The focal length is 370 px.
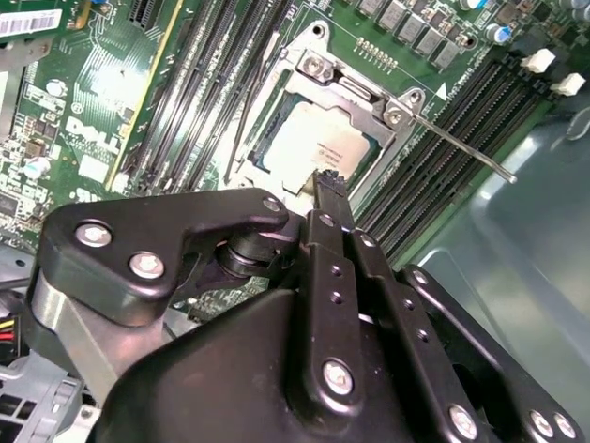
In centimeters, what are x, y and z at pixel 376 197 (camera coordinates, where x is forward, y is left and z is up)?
(20.5, -4.5, 1.3)

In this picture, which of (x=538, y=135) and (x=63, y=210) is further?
(x=538, y=135)

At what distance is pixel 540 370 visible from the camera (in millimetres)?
137

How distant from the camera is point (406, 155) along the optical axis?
193mm

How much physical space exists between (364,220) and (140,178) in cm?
12.2

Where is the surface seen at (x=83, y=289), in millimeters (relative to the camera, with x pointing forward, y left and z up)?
(67, 38, -12)

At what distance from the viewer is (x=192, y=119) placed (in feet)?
0.59

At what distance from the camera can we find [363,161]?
190 mm

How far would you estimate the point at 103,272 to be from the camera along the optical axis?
0.07 meters

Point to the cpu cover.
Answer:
(343,83)

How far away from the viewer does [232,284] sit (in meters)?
0.11

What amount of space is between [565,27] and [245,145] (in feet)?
0.51

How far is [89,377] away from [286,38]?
0.15 meters

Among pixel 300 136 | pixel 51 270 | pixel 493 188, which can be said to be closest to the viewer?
pixel 51 270

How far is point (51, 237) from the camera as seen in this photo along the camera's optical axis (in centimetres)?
6.6

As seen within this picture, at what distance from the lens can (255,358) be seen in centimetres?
6.8

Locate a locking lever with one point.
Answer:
(463, 147)

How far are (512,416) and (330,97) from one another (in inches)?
5.44

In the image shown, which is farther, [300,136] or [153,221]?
[300,136]
